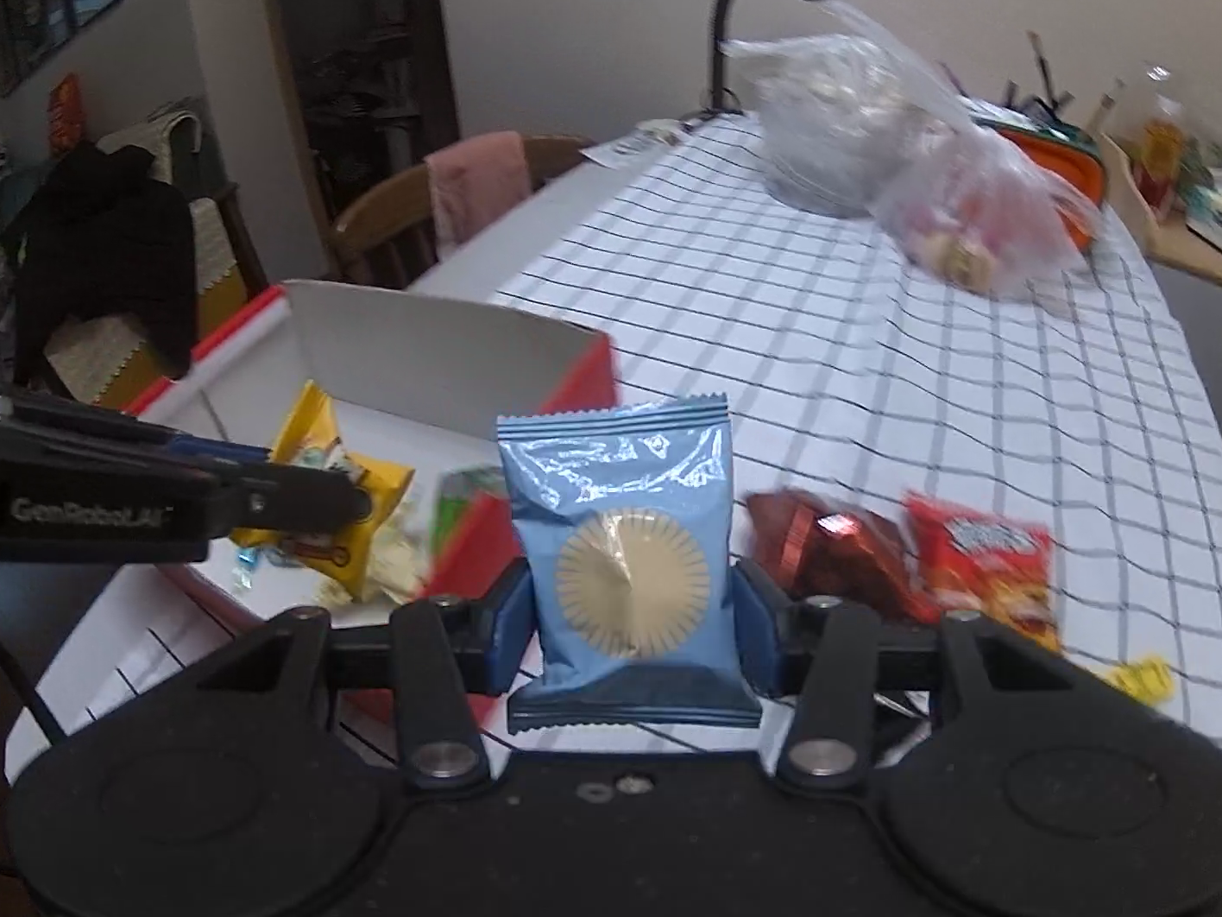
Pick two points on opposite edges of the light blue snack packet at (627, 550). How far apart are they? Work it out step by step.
True span ≈ 7.1 cm
Edges: (622, 408), (634, 721)
Span in the image = √((634 - 622)² + (721 - 408)²) = 313 px
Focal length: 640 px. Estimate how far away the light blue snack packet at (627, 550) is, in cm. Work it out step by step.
Distance = focal length × true span / span in the image = 640 × 7.1 / 313 = 14.5 cm
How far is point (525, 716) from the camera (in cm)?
12.7
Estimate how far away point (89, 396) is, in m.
1.271
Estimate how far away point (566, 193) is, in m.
0.788
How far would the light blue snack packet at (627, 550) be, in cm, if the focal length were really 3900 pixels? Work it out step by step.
Distance = focal length × true span / span in the image = 3900 × 7.1 / 313 = 88.5 cm
